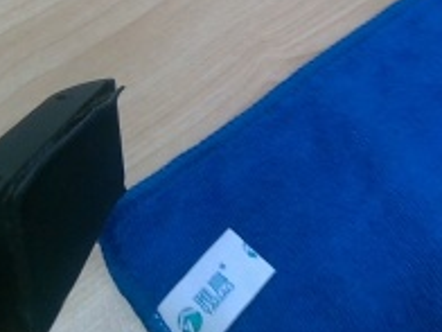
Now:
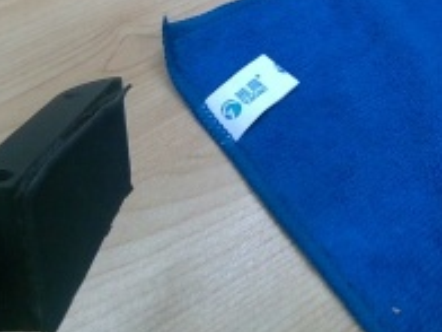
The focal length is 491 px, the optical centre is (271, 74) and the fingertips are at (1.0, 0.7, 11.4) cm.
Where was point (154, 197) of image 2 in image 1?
out of view
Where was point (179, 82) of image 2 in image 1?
[125, 284]
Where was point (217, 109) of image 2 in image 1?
[173, 321]
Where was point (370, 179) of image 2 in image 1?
out of view
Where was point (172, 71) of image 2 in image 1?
[115, 271]
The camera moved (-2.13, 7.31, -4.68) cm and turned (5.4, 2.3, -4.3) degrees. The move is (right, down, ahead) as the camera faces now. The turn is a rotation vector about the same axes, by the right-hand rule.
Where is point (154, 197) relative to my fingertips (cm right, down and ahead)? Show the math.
Match in image 1: out of view, so can't triangulate
Depth by eye ≈ 16.9 cm
Right of the camera = (x - centre x) × depth / focal length = (154 - 271) × 16.9 / 491 = -4.0 cm
Down from the camera = (y - centre y) × depth / focal length = (197 - 74) × 16.9 / 491 = 4.2 cm
Offset = (right, down, depth) - fingertips = (-4.0, 4.2, 16.9) - (1.0, 0.7, 11.4) = (-5.0, 3.5, 5.5) cm
Would the fingertips close on that exact spot? no
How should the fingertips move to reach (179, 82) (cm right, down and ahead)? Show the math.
Match in image 1: (125, 284)
Lens distortion: small
Without the rotation = (125, 284) rotated by (-5.4, -2.3, 4.3) degrees = (78, 331)
Parallax in y = 331 - 82 = 249 px
Pixels from centre = 331 - 74 = 257 px
Depth = (focal length × move down - pixels from centre × move ahead) / parallax = (491 × 7.31 - 257 × (-4.68)) / 249 = (3589.21 - (-1202.76)) / 249 = 4791.97 / 249 = 19.2 cm
Right of the camera = (x - centre x) × depth / focal length = (179 - 271) × 19.2 / 491 = -3.6 cm
Down from the camera = (y - centre y) × depth / focal length = (82 - 74) × 19.2 / 491 = 0.3 cm
Offset = (right, down, depth) - fingertips = (-3.6, 0.3, 19.2) - (1.0, 0.7, 11.4) = (-4.6, -0.4, 7.8) cm
Would the fingertips close on that exact spot? no
